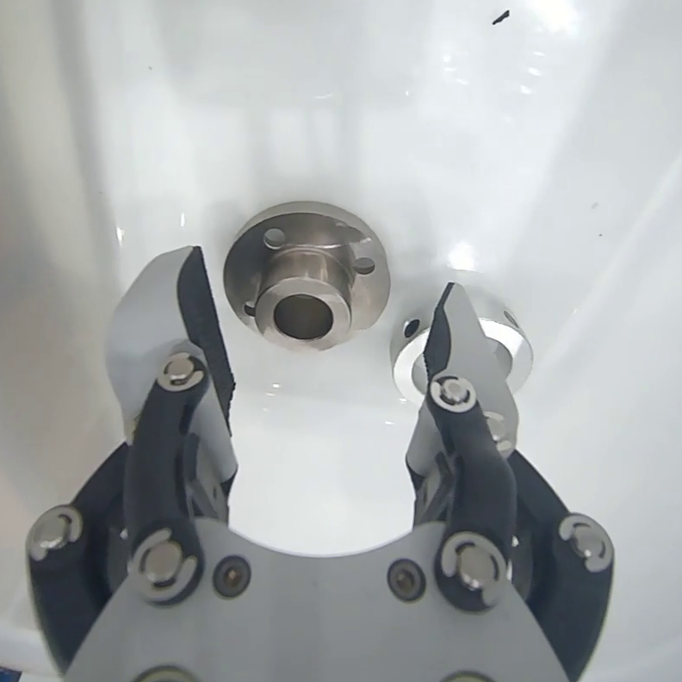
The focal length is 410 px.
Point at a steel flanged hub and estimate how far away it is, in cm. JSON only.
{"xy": [306, 287], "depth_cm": 11.8}
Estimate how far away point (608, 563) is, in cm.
6.7
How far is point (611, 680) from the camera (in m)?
0.11
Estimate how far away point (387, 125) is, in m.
0.12
